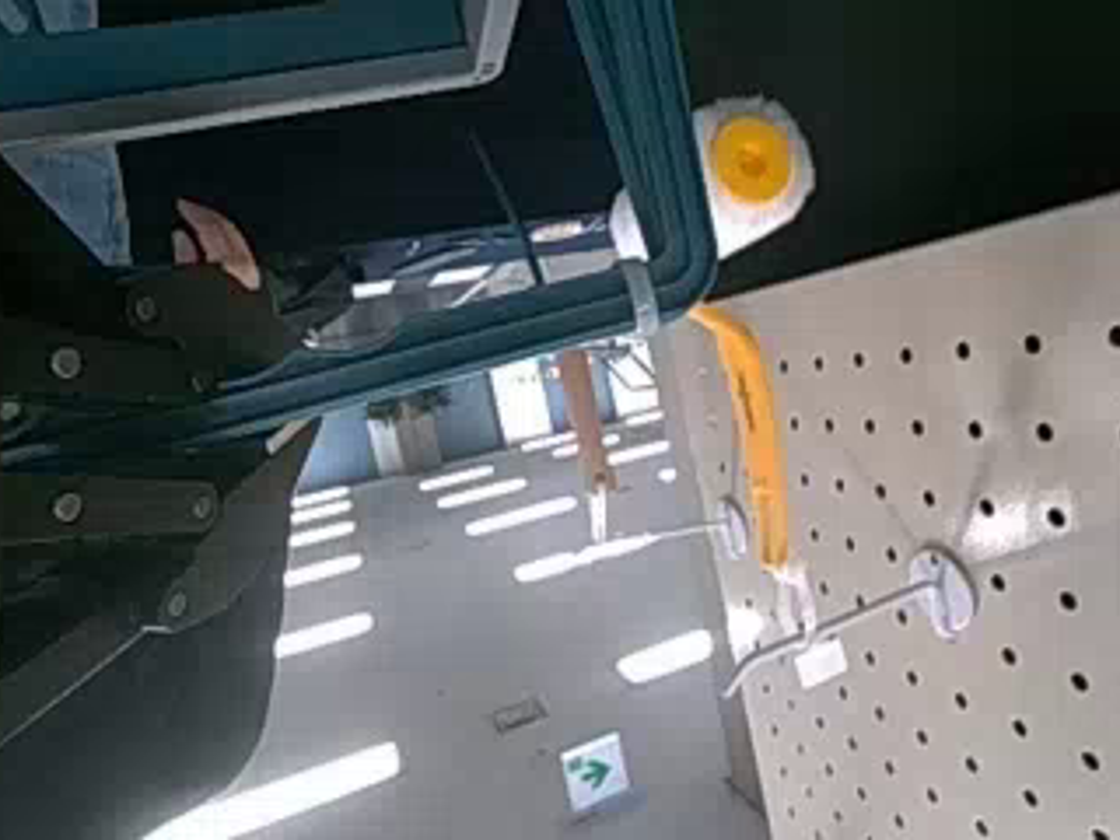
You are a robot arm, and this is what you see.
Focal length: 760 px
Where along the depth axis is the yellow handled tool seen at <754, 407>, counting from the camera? 0.275 meters
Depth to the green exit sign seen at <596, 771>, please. 2.792 meters
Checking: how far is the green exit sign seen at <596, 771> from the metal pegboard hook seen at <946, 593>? 2.781 meters
